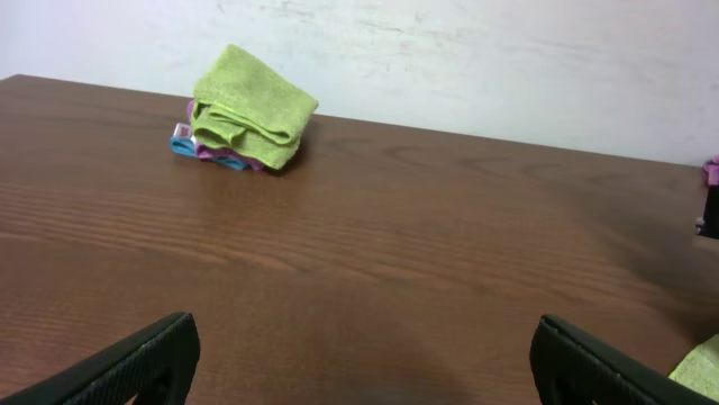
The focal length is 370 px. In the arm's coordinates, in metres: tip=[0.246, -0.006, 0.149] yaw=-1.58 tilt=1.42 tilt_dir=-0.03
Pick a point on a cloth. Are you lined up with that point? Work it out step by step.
Cloth: at (701, 371)
Spot straight below the gripper: below the image
Gap right in the image ≈ 0.298 m
Gap up in the image ≈ 0.104 m
Image right, in the arm's axes = (cos(yaw), sin(yaw)) = (cos(-1.58), sin(-1.58)) = (-0.009, -1.000)
Image up, in the arm's axes = (-sin(yaw), cos(yaw)) = (1.000, -0.009)
Move = gap right × image right + gap up × image up = 0.298 × (-0.009, -1.000) + 0.104 × (1.000, -0.009) = (0.101, -0.299) m
Goal = tip + move = (0.246, -0.006) + (0.101, -0.299) = (0.347, -0.305) m
Length of the move = √(0.101² + (-0.299)²) = 0.316 m
Lined up (within 0.02 m)? 0.316 ≥ 0.02, so no
